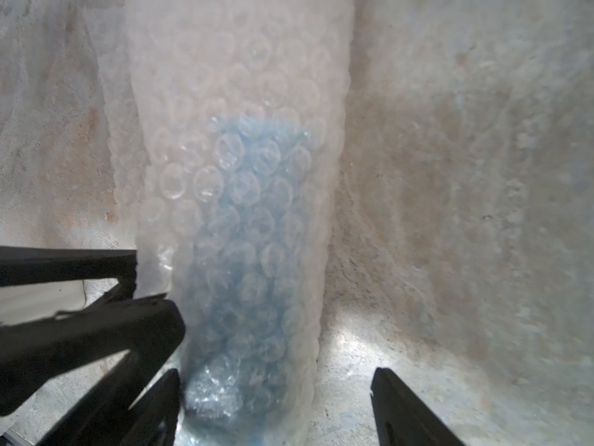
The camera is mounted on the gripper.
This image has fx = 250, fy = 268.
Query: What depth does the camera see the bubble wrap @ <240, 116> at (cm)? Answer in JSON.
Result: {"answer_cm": 7.7}
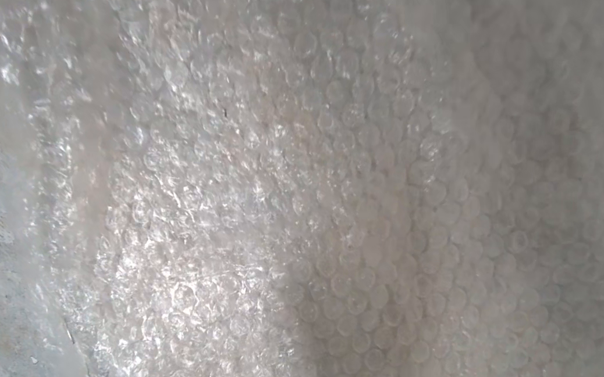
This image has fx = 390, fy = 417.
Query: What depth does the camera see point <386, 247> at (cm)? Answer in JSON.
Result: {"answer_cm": 18.2}
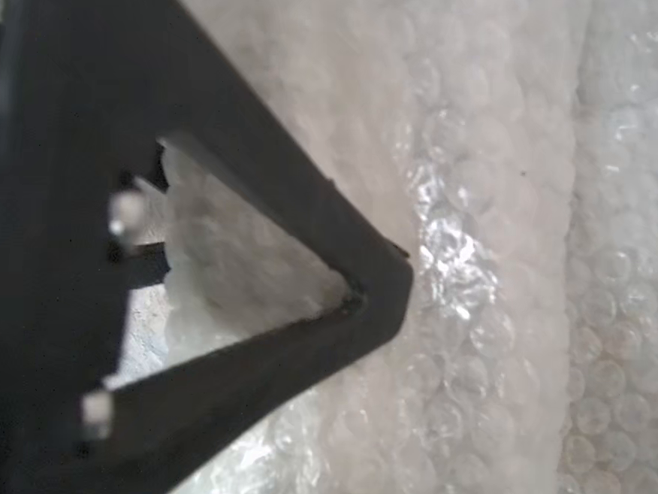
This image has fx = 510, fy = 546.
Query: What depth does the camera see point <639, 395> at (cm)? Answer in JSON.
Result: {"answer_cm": 12.9}
